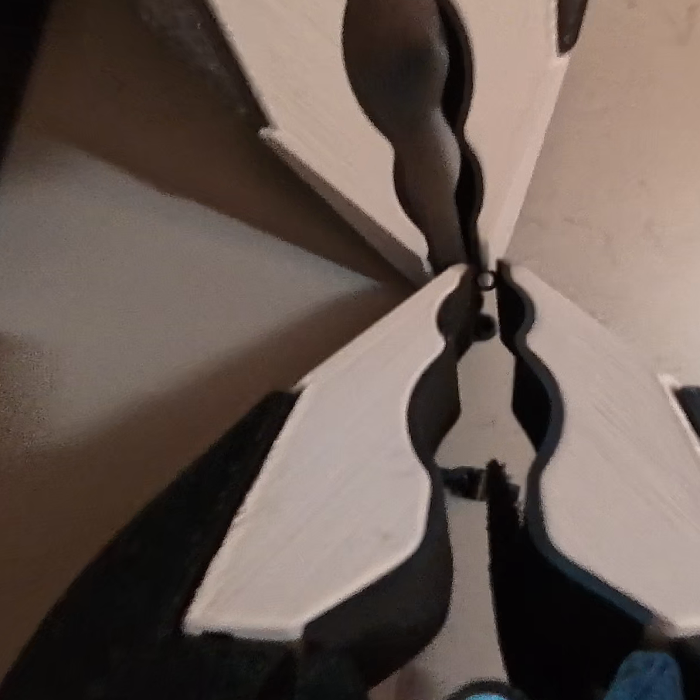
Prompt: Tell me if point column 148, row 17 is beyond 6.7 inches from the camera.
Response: No.

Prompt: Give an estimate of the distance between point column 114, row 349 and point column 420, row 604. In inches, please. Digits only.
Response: 5.2

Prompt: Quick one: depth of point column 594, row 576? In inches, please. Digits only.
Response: 2.5

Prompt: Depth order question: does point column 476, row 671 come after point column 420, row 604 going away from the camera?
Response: Yes.

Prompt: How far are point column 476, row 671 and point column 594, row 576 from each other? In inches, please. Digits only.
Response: 5.0

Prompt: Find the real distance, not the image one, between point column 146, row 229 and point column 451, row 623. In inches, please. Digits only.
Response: 5.4

